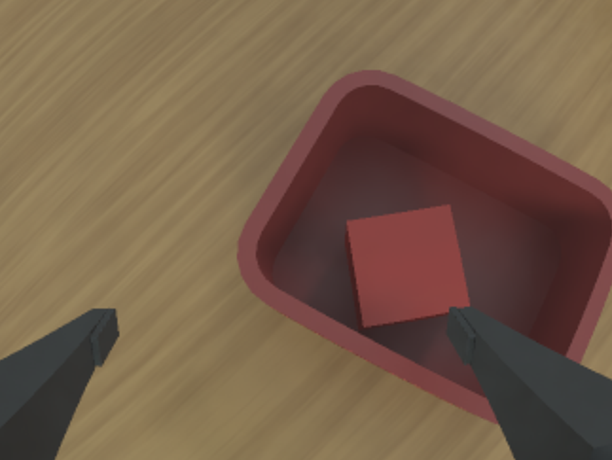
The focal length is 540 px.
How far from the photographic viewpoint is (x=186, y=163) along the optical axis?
0.248 m

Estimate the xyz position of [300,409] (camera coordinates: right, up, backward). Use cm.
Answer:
(-0.2, -7.6, -22.2)

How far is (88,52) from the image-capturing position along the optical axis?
0.265 metres

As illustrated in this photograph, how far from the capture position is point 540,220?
22.8 centimetres

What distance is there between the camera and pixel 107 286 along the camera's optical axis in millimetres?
237

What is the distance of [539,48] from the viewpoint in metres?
0.252

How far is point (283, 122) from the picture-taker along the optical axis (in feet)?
0.820

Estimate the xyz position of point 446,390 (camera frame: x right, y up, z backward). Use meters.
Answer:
(0.046, -0.054, -0.170)

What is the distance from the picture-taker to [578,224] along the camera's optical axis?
20.5 centimetres

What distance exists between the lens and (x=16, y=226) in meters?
0.245

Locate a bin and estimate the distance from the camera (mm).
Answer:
[503,211], 233 mm

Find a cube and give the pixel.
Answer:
(404, 267)
